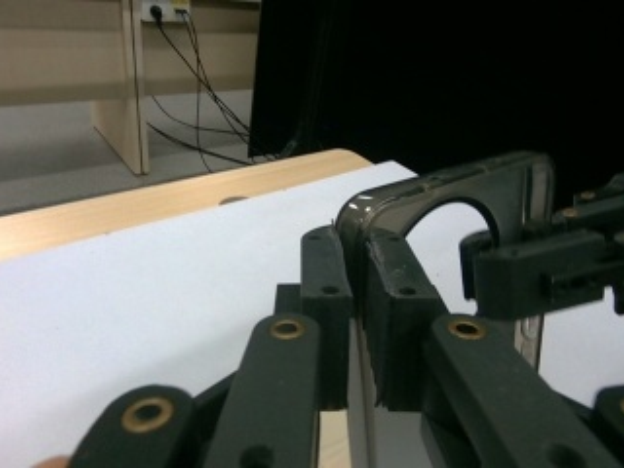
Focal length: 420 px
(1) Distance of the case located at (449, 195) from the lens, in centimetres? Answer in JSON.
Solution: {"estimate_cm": 12.2}
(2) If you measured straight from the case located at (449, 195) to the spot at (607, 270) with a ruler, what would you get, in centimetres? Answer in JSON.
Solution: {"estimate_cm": 5.4}
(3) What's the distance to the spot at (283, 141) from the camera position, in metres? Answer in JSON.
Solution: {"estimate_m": 1.604}
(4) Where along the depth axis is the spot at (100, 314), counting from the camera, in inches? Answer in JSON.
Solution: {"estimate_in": 12.1}
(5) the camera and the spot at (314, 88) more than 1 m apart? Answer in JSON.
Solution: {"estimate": true}
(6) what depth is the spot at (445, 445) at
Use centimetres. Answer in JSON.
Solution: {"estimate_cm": 6.5}
